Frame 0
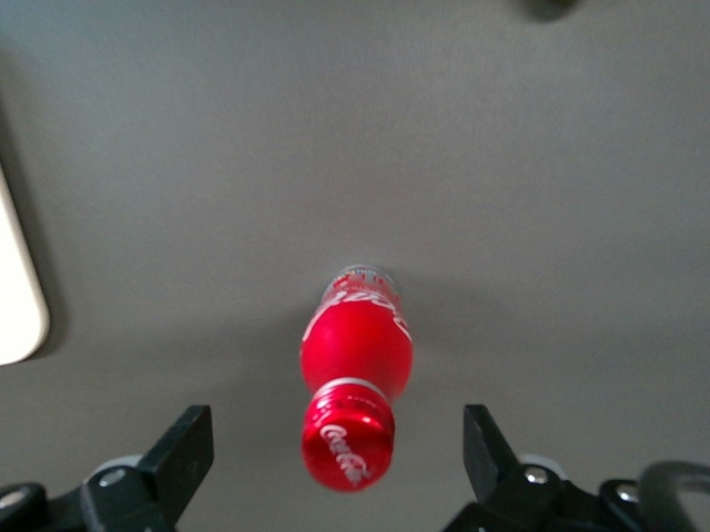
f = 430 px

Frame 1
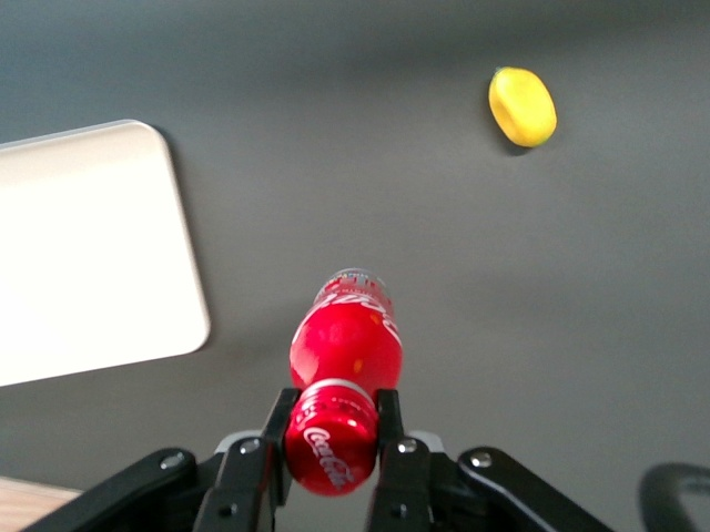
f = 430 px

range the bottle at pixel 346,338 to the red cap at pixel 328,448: 5.1 centimeters
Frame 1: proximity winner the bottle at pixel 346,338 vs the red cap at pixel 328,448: the red cap
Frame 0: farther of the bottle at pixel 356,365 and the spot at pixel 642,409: the spot at pixel 642,409
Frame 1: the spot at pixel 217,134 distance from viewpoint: 47.2 centimeters
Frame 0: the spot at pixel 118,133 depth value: 28.6 centimeters
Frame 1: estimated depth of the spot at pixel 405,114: 46.8 centimeters
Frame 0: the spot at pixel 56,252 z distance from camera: 29.9 centimeters
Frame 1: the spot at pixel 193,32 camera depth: 46.0 centimeters
